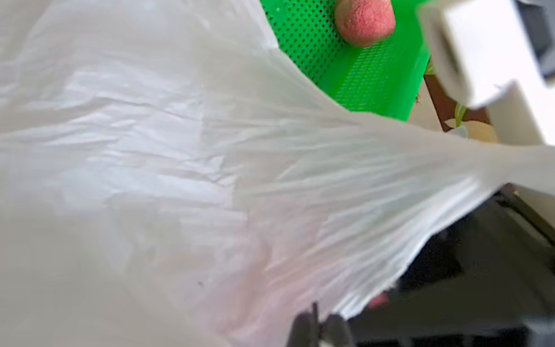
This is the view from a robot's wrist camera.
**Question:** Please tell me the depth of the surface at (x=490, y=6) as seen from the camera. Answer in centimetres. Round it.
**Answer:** around 12 cm

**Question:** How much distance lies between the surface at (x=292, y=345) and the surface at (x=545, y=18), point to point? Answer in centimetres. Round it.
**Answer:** around 11 cm

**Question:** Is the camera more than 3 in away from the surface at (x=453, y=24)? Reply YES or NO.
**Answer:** YES

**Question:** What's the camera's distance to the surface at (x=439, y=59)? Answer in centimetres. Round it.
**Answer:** around 13 cm

